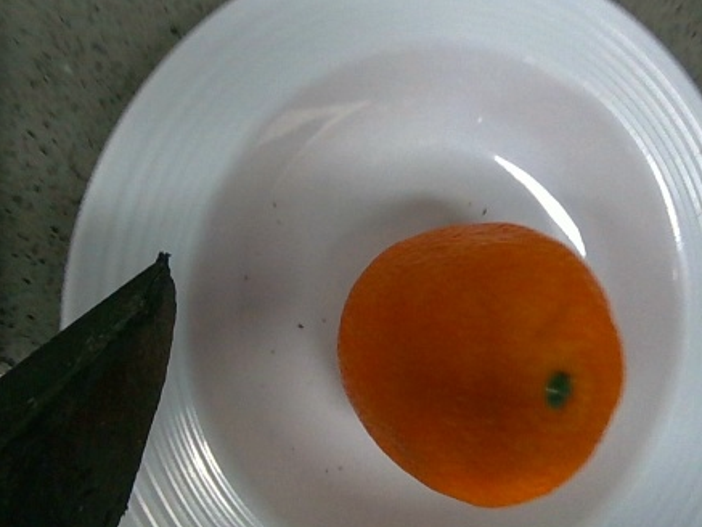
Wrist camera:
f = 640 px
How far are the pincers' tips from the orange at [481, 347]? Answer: About 0.042 metres from the orange at [481, 347].
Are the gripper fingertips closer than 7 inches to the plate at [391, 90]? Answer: Yep
